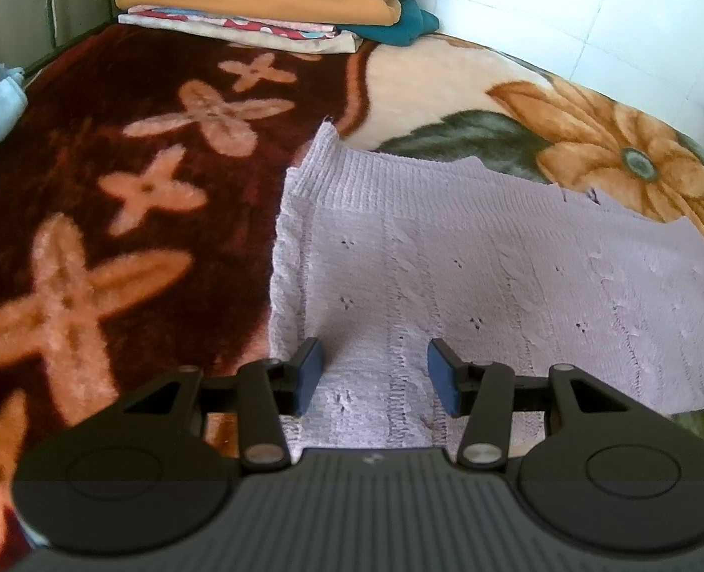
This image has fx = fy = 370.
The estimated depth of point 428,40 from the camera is 49 cm.
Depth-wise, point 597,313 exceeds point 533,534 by 18 cm.
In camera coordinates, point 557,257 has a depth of 25 cm.
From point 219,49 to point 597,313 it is 53 cm.
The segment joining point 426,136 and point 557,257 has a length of 21 cm.
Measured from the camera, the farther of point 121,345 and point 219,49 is point 219,49.
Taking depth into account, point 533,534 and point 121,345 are 21 cm apart.
